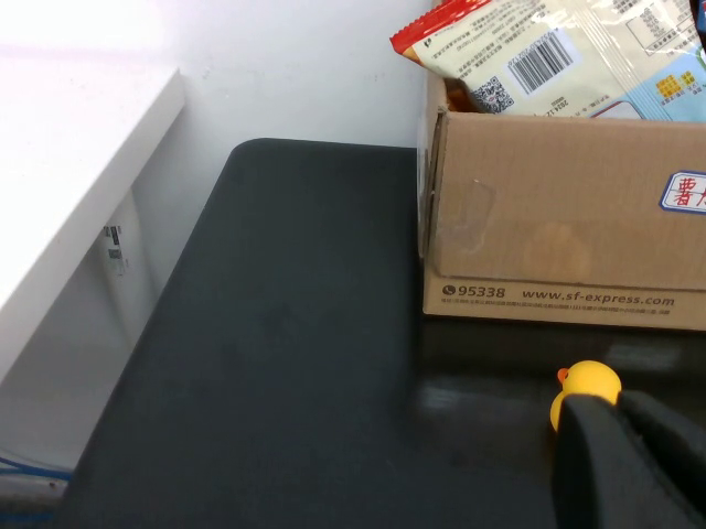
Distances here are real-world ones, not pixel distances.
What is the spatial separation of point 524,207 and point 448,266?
0.053 metres

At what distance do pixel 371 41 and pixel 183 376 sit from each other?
296mm

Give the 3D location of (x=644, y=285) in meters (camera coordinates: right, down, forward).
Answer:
(0.161, 0.007, 0.365)

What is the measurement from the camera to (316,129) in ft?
1.824

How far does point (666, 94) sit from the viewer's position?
1.054ft

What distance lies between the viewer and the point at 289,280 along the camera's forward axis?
41.6 cm

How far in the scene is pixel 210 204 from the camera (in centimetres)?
48.1

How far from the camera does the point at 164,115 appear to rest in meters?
0.514

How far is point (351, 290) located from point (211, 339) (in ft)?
0.296

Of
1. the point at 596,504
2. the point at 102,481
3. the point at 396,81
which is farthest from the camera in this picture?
the point at 396,81

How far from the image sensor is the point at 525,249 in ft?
1.171

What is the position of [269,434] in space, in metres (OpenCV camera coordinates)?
(-0.039, 0.079, 0.328)

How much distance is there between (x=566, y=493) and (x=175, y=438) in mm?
253

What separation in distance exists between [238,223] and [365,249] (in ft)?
0.302

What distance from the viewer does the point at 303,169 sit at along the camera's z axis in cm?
51.8

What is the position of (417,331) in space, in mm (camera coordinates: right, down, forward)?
(40, 33, 384)

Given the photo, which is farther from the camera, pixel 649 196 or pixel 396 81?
pixel 396 81

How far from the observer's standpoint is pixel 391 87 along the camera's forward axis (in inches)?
20.75

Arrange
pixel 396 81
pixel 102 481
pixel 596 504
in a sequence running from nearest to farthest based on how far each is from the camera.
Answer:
pixel 596 504, pixel 102 481, pixel 396 81

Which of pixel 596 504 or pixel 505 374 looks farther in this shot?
pixel 505 374

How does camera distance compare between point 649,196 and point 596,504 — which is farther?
point 649,196

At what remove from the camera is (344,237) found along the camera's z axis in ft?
1.482

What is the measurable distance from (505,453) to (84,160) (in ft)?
1.034
